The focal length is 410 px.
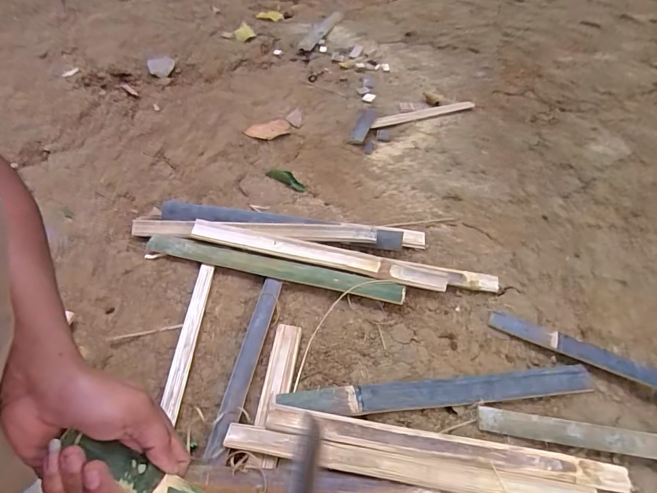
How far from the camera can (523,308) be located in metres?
0.62

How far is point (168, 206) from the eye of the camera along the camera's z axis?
69.8cm

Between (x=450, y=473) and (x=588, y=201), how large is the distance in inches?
22.87

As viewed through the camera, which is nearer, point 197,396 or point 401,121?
point 197,396

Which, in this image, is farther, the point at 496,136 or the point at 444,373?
the point at 496,136

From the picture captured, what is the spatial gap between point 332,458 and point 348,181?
1.673 ft

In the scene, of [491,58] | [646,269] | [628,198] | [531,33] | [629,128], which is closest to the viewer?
[646,269]

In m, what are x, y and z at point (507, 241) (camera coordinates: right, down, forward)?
(0.307, -0.009, 0.710)

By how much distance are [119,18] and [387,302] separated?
1.36 metres

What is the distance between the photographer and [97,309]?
593 mm

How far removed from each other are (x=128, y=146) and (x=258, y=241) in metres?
0.43

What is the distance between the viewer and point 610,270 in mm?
664

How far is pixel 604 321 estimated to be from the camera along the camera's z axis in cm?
60.5

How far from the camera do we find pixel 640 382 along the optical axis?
52.7 centimetres

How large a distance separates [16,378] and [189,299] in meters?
0.34

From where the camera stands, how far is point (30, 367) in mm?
271

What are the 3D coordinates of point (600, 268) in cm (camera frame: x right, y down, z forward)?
(43.5, 3.6, 66.5)

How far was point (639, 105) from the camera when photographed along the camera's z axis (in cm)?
98.8

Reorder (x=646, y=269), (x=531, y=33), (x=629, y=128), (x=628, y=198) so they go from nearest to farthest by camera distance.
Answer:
(x=646, y=269) < (x=628, y=198) < (x=629, y=128) < (x=531, y=33)

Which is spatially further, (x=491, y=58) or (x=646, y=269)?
(x=491, y=58)

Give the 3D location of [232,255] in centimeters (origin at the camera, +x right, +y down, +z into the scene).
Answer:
(-15.2, 1.4, 64.0)

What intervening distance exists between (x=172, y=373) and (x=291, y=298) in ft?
0.63

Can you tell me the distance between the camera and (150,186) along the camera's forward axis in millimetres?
769
